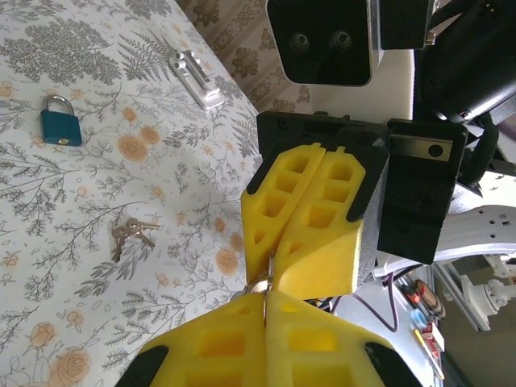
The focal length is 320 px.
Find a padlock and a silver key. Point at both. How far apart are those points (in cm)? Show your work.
Padlock: pixel (61, 131), depth ~ 34.3 cm
Silver key: pixel (121, 234), depth ~ 35.7 cm
Gap across the image ~ 13.0 cm
Depth gap = 35.7 - 34.3 = 1.4 cm
Straight-line distance = sqrt(gap across the image**2 + depth gap**2) = sqrt(13.0**2 + 1.4**2) = 13.1 cm
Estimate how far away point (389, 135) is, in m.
0.14
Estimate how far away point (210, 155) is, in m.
0.53
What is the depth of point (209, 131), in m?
0.55
